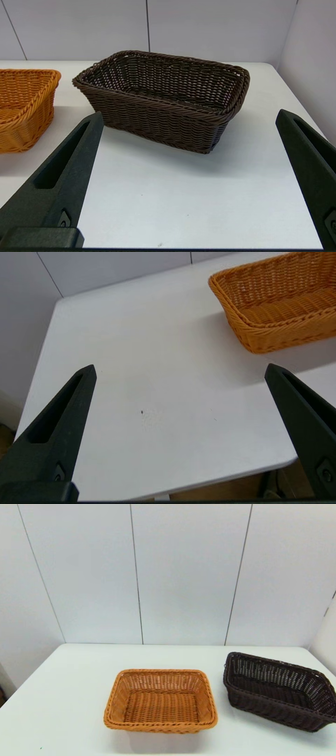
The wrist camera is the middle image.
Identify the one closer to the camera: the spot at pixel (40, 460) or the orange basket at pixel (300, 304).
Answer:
the spot at pixel (40, 460)
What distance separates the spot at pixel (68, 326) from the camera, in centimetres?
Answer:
roughly 55.9 cm
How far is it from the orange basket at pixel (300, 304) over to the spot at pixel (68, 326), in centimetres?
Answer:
roughly 52.5 cm
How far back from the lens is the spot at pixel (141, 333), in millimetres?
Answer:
roughly 492 mm
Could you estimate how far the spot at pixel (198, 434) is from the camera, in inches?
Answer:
roughly 12.7 in
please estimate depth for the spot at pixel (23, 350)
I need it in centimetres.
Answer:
roughly 77.9 cm
